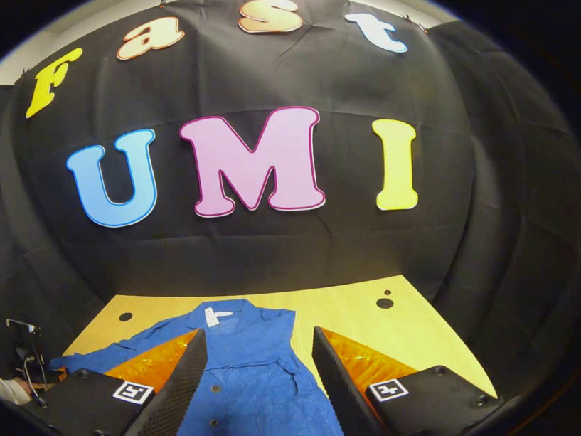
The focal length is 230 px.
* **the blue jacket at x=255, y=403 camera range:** 28.7 cm
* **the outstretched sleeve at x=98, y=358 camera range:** 32.9 cm
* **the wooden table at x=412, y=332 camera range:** 47.3 cm
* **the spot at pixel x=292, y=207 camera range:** 61.1 cm
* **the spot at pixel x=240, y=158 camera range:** 54.7 cm
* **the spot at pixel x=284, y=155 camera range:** 55.7 cm
